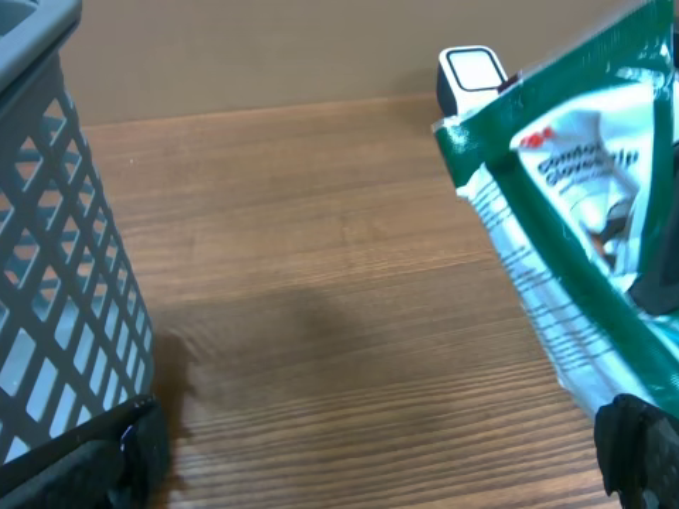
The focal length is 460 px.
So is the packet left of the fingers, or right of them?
right

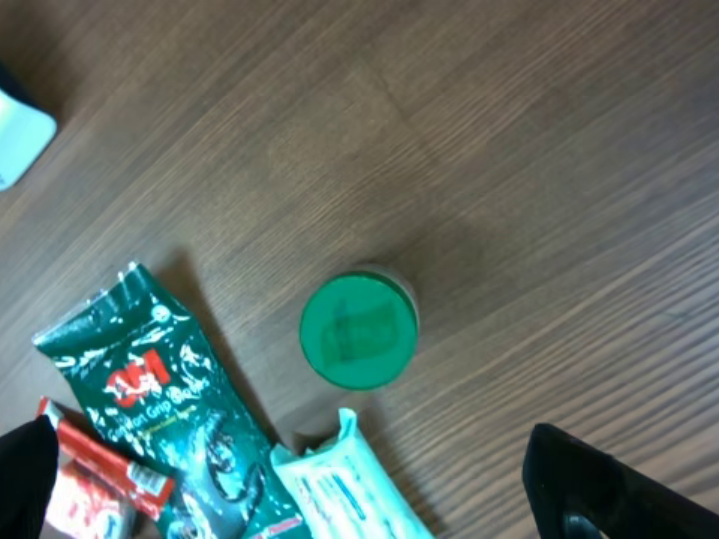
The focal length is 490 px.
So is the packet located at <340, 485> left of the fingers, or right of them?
right

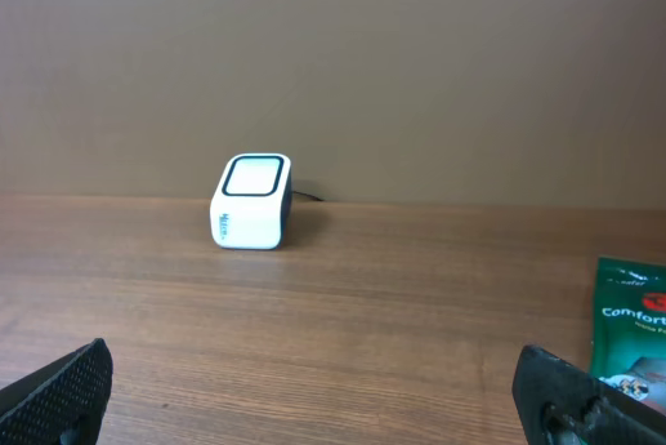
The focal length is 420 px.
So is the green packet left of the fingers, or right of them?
right

